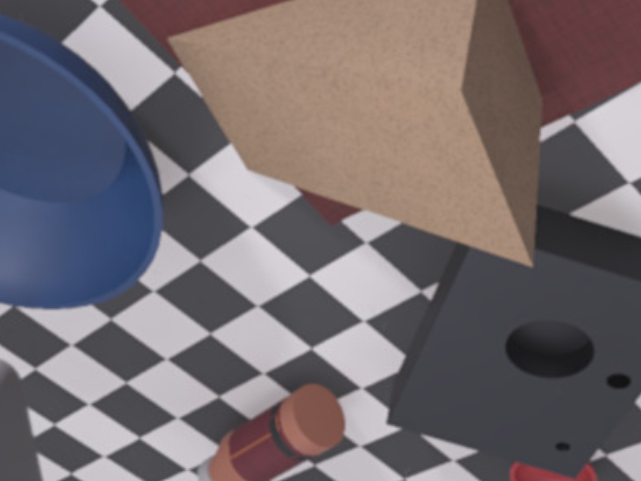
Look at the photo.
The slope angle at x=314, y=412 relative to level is 90°.
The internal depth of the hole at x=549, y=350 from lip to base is 2 cm.
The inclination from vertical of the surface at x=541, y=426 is 90°.
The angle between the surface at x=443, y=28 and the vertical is 0°.
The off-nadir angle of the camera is 45°.
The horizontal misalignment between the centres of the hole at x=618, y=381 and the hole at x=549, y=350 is 5 cm.
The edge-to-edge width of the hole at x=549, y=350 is 5 cm.
